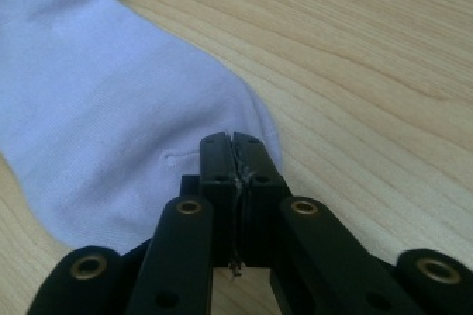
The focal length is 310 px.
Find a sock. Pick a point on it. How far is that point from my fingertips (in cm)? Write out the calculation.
Where the fingertips would meet: pixel (222, 163), depth ≈ 11.2 cm
Sock: pixel (96, 97), depth ≈ 11.8 cm
Ahead = object depth - fingertip depth = 11.8 - 11.2 = 0.6 cm
Right of the fingertips ≈ -4.8 cm
Down from the fingertips ≈ -2.5 cm
Straight-line distance = √(ahead² + right² + down²) = √(0.6² + (-4.8)² + (-2.5)²) = 5.4 cm
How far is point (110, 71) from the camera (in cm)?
12.7
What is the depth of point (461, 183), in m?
0.104
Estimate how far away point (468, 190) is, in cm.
10.3
